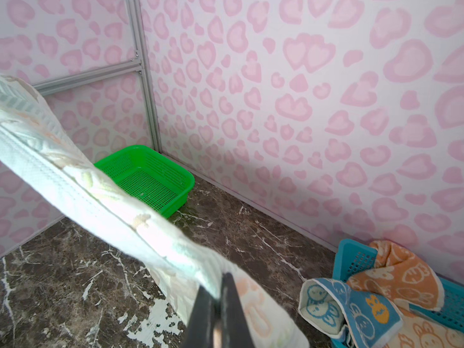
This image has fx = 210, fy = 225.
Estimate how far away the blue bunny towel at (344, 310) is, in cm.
48.9
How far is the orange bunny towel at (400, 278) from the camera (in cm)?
53.3
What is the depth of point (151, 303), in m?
0.552
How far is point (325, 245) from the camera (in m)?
0.683
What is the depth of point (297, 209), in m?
0.729
